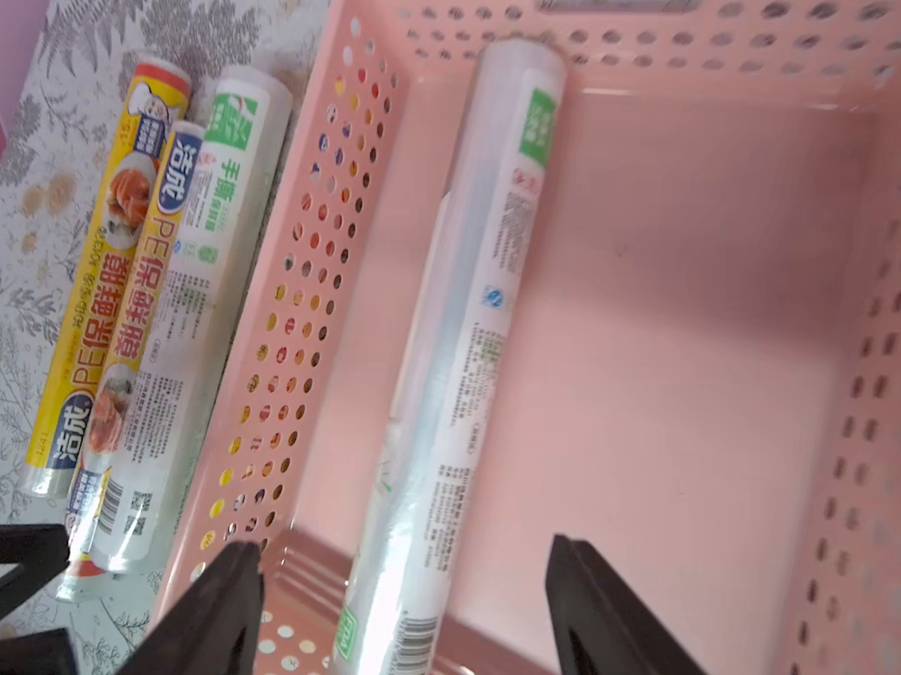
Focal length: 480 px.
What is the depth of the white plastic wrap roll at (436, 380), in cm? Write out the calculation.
Real span ≈ 4.5 cm
Opposite edges: (400, 372), (493, 394)
Span in the image = sqrt((493 - 400)^2 + (394 - 372)^2) = 96 px
Distance from the camera = focal length * real span / span in the image = 480 * 4.5 / 96 = 22.5 cm
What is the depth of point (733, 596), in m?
0.203
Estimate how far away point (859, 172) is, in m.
0.208
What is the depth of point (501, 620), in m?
0.239
